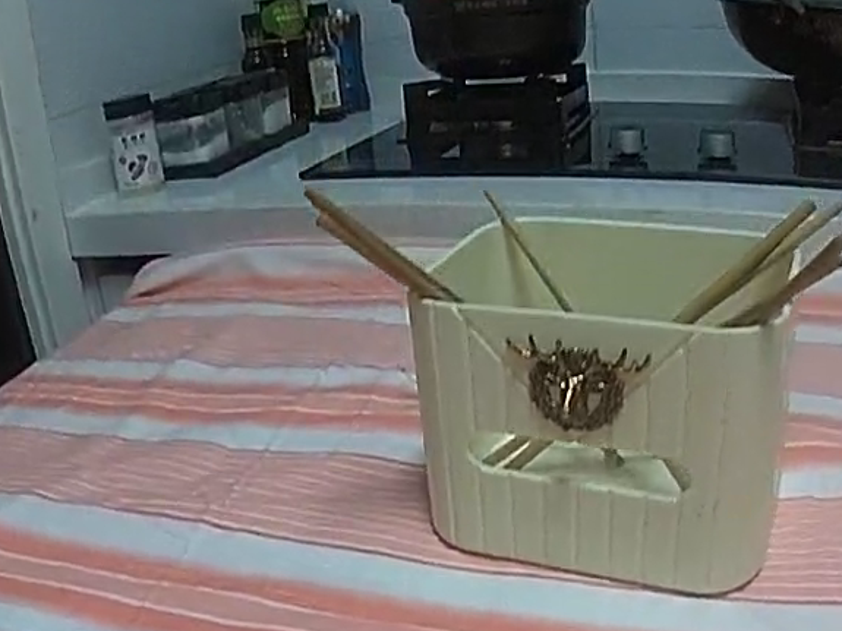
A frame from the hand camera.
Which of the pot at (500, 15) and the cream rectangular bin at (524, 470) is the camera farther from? pot
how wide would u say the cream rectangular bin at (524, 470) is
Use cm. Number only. 15.6
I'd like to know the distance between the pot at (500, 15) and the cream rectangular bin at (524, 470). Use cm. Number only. 68.2
